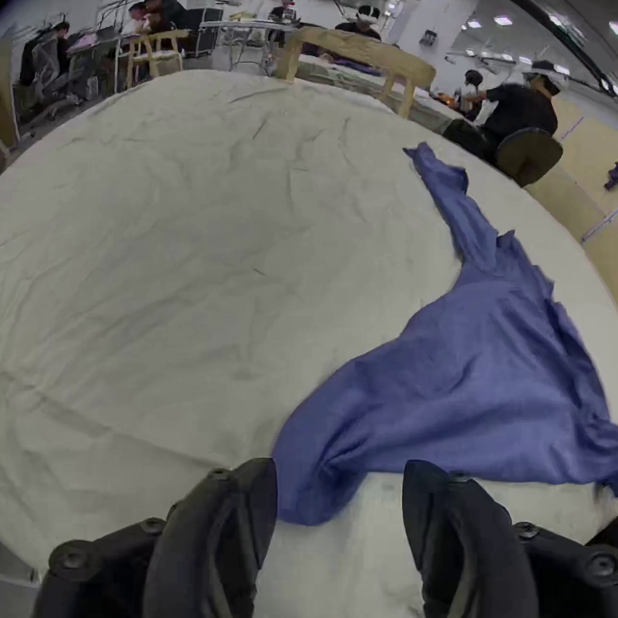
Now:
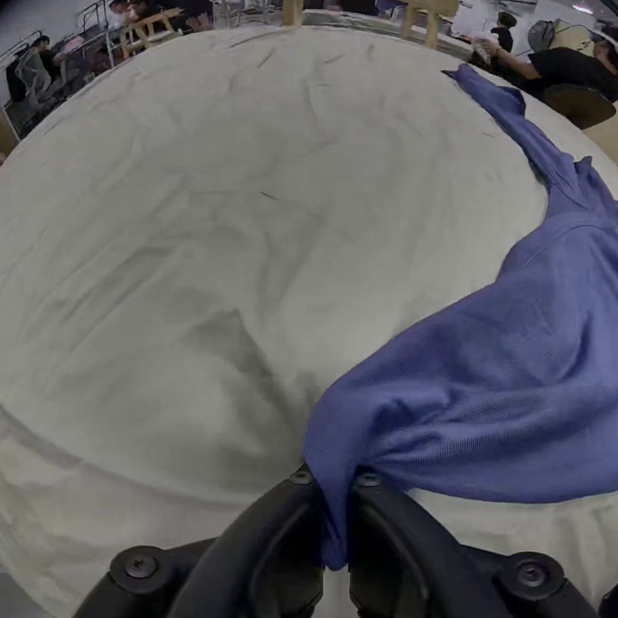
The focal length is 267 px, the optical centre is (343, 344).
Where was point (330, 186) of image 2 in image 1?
[296, 267]
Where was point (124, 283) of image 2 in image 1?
[152, 316]
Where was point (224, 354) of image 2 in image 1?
[224, 371]
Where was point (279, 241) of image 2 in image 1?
[260, 304]
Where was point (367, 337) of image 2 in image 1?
[310, 369]
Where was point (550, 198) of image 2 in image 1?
[463, 270]
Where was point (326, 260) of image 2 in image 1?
[289, 320]
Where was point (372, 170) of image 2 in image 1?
[325, 255]
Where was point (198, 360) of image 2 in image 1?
[207, 373]
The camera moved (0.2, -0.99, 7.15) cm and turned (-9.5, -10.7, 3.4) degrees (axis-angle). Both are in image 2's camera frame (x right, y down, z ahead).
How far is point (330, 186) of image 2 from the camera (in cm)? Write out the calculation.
Match in image 1: (296, 267)
Lens distortion: too large to triangulate
Estimated depth ≈ 12.9 cm
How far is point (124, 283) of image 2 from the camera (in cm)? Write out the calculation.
Match in image 1: (152, 316)
Lens distortion: too large to triangulate
Estimated depth ≈ 9.6 cm
